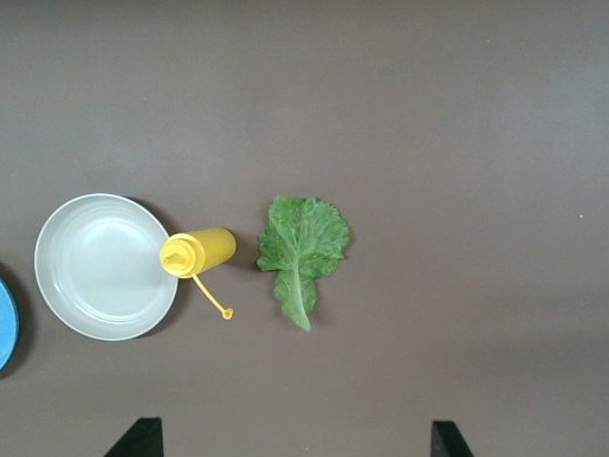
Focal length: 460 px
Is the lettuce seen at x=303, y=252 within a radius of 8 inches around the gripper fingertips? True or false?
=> false
